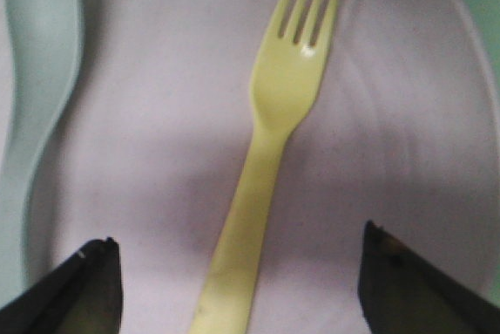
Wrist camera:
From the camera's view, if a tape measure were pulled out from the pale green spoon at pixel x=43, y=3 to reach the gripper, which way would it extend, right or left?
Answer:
right
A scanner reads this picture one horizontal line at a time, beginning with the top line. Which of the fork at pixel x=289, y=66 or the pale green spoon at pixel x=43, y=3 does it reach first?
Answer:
the pale green spoon
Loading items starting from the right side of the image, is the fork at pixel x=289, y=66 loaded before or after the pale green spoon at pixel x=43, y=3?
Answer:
before
